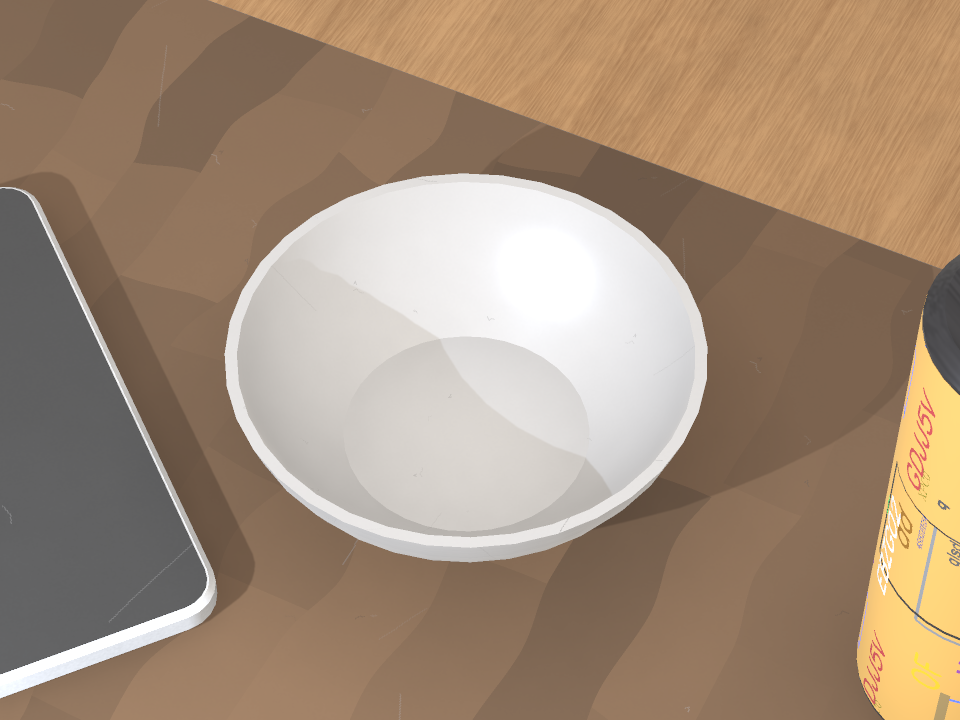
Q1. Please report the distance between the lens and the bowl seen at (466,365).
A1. about 72 centimeters

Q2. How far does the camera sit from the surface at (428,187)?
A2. about 72 centimeters

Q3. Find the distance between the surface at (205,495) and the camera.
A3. about 70 centimeters

